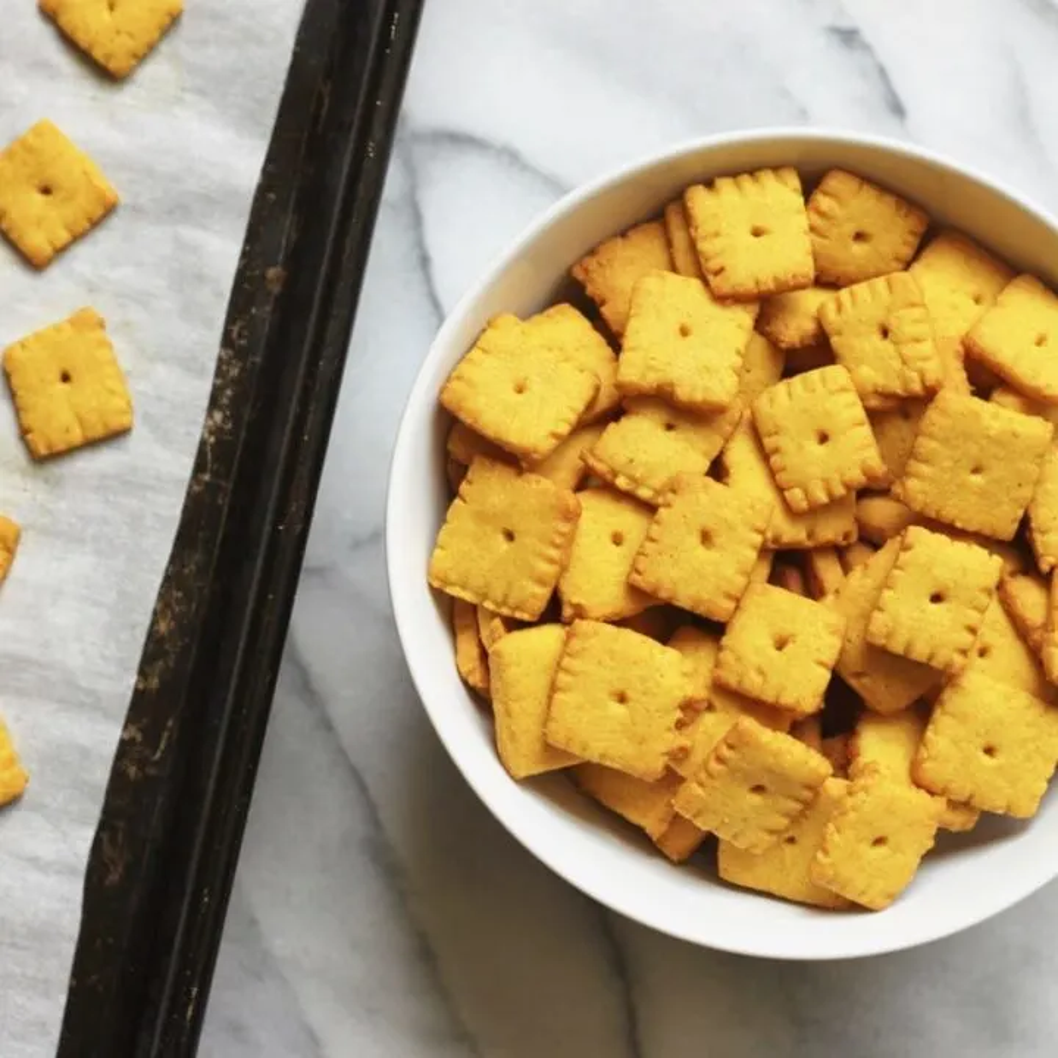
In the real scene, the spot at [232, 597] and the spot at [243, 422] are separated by 3.6 cm, point to point.
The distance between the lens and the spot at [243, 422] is 44.4 cm.
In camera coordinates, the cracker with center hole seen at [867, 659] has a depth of 41.8 cm.
